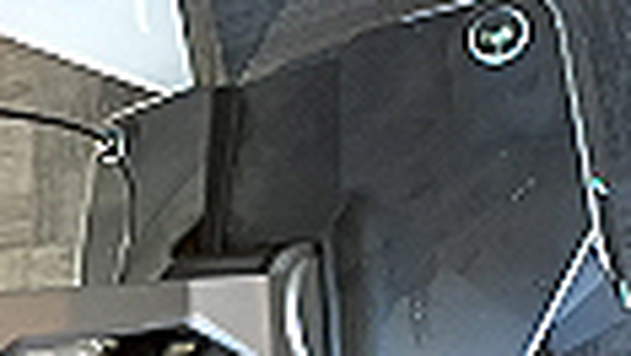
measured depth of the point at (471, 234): 0.410 m
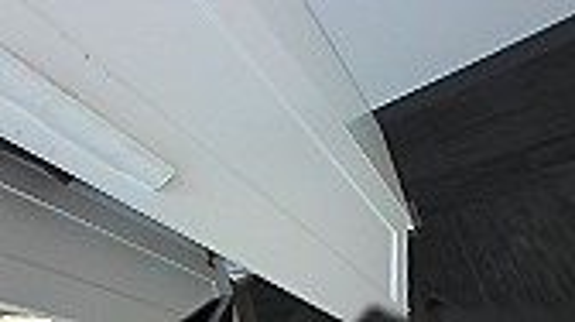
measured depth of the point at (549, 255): 0.756 m
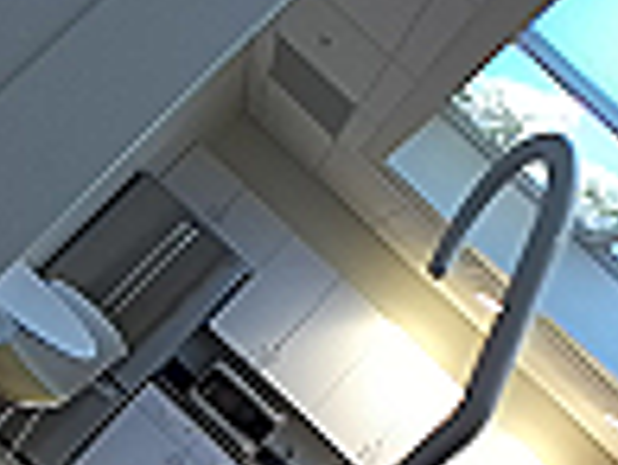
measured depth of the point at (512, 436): 4.444 m
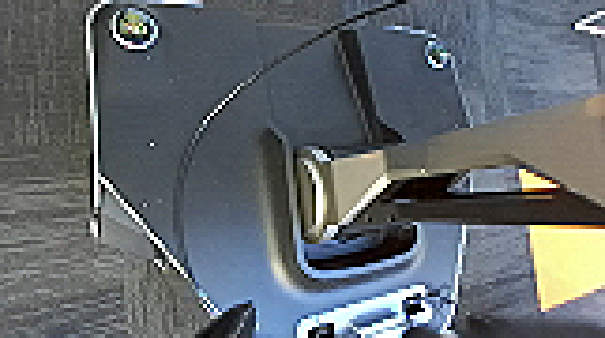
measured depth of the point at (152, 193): 0.392 m
